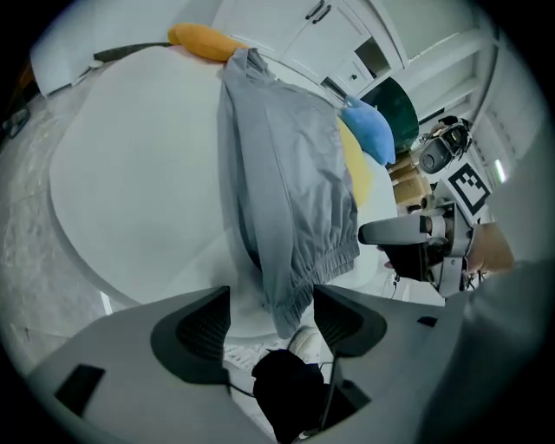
Q1. Please tell me the depth of the spot at (x=166, y=212) as seen from the camera. Answer in inches. No need to be exact.
A1. 4 in

Q2. Guess how far the spot at (x=200, y=278) is from the lens. Answer in inches. No need to be exact.
A2. 4 in

Q3. depth from camera for the spot at (x=196, y=278)
Answer in inches. No need to be exact.
A3. 4 in

Q4. Is it the spot at (x=221, y=325) or the spot at (x=312, y=183) that's farther from the camera?
A4. the spot at (x=312, y=183)

Q5. Depth of the spot at (x=184, y=134) from the viewer, in inches? No need to be exact.
A5. 4 in

Q6. The spot at (x=184, y=134) from the spot at (x=196, y=278), distance, in inches? No need to be exact.
A6. 6 in

Q7. How far away from the viewer does the spot at (x=169, y=166) sit, in inches? No need to be exact.
A7. 4 in

Q8. How far from the spot at (x=169, y=166) is the spot at (x=200, y=278), in inches? No need to be exact.
A8. 4 in

